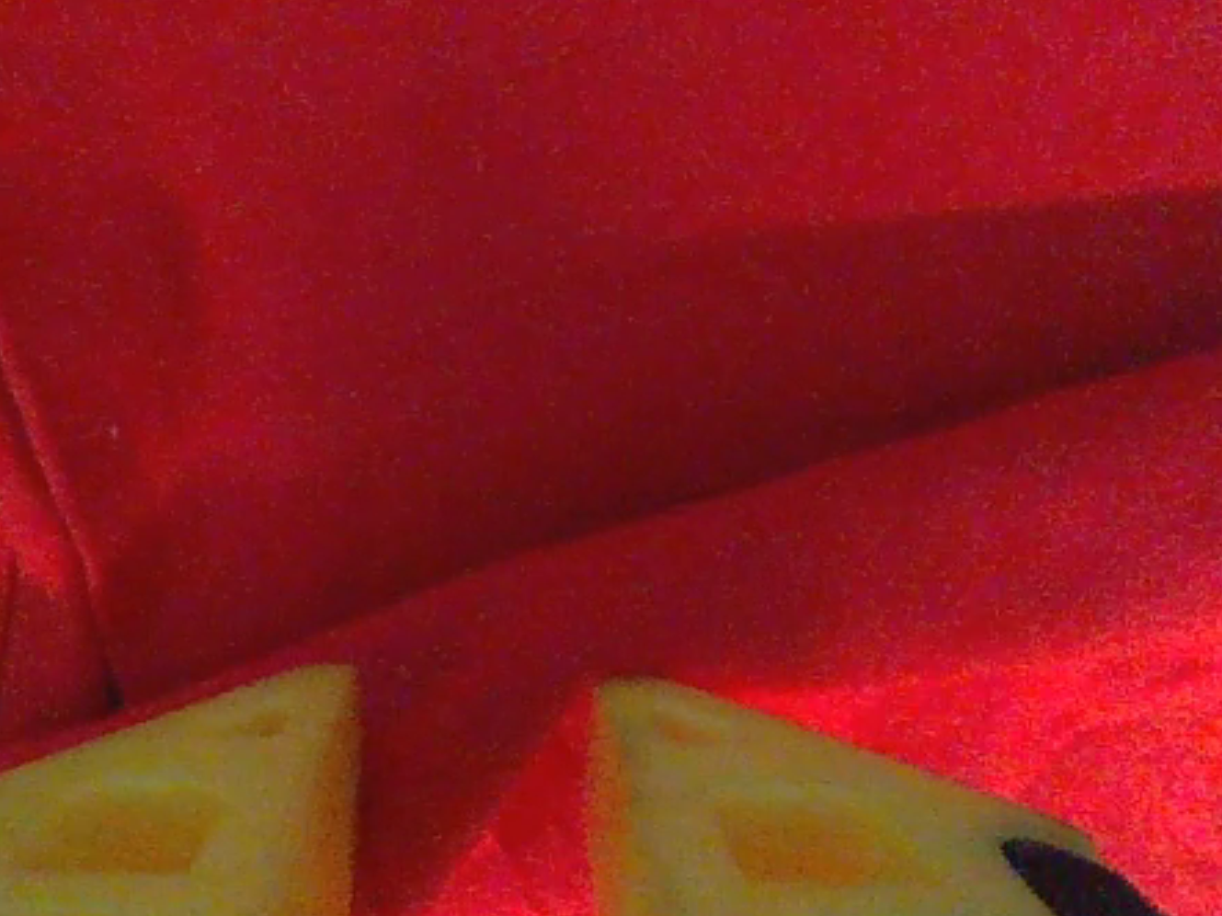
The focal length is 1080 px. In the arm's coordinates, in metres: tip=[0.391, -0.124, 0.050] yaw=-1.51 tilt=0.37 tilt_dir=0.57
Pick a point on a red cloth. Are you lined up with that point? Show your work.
Red cloth: pixel (395, 139)
Spot straight below the gripper: (472, 719)
Error right in the image ≈ -0.015 m
Error up in the image ≈ 0.051 m
Image right, in the arm's axes = (cos(yaw), sin(yaw)) = (cos(-1.51), sin(-1.51)) = (0.061, -0.998)
Image up, in the arm's axes = (-sin(yaw), cos(yaw)) = (0.998, 0.061)
Move = error right × image right + error up × image up = -0.015 × (0.061, -0.998) + 0.051 × (0.998, 0.061) = (0.050, 0.018) m
Goal = tip + move = (0.391, -0.124) + (0.050, 0.018) = (0.441, -0.106) m
Distance to move = √(0.050² + 0.018²) = 0.053 m
Lined up (within 0.02 m)? 0.053 ≥ 0.02, so no
